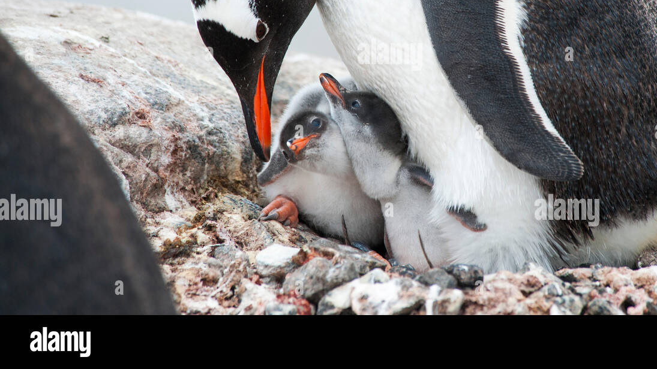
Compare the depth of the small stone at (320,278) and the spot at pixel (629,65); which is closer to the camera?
small stone at (320,278)
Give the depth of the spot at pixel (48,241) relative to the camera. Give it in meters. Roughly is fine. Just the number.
0.57
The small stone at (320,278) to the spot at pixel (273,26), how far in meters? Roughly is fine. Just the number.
0.27
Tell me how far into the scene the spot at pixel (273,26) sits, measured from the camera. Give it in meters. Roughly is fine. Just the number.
0.92
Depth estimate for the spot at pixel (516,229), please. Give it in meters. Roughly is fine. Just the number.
0.88
